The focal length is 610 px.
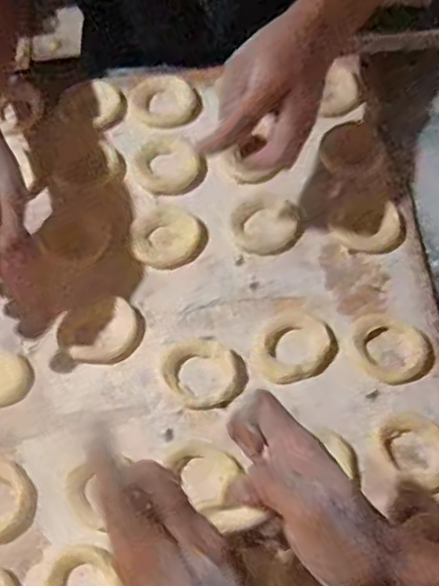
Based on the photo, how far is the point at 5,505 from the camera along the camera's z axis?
44.0cm

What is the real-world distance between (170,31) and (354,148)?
0.222m

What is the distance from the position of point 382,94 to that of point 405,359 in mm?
291

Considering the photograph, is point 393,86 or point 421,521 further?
point 393,86

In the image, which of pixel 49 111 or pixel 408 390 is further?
pixel 49 111

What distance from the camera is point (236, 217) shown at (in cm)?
56.8

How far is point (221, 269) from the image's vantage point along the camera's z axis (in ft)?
1.788

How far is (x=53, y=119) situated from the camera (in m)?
0.631

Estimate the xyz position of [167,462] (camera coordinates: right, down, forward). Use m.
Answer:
(-0.040, 0.130, 0.453)

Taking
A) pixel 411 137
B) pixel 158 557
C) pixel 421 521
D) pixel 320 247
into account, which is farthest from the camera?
pixel 411 137

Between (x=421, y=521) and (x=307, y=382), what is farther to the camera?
(x=307, y=382)

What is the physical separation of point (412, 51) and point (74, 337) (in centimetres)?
45.8

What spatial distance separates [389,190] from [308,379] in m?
0.205

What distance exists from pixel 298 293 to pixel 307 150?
0.498 feet

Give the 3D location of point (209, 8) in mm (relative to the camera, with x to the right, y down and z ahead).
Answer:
(-12, -266, 619)

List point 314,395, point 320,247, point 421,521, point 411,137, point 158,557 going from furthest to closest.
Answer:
point 411,137 > point 320,247 > point 314,395 > point 421,521 > point 158,557

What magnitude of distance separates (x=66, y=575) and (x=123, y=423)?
0.121m

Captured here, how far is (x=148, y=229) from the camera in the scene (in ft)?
1.835

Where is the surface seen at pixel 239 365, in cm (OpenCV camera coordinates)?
(1.5, 6.0, 49.4)

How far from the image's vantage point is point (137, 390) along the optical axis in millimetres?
491

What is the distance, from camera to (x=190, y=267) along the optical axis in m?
0.546

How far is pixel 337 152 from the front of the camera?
1.985 feet

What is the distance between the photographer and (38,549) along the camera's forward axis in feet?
1.390
